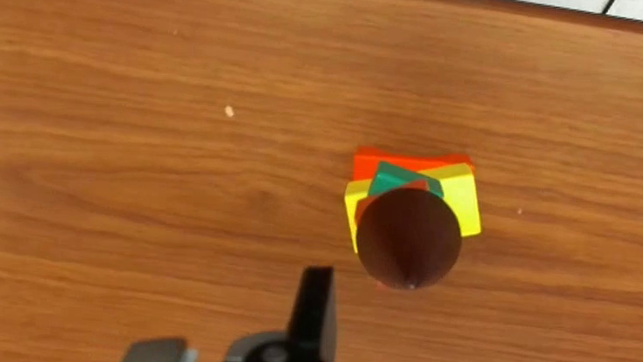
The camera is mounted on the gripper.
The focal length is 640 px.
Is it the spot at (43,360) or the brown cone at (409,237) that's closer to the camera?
brown cone at (409,237)
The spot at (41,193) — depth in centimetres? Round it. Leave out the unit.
38
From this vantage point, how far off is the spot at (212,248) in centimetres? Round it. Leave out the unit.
37
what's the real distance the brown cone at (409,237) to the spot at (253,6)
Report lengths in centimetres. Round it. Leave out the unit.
17
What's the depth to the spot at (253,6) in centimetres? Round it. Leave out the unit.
34
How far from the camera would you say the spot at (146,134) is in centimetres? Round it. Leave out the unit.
36
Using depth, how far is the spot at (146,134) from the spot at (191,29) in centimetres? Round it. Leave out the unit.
6
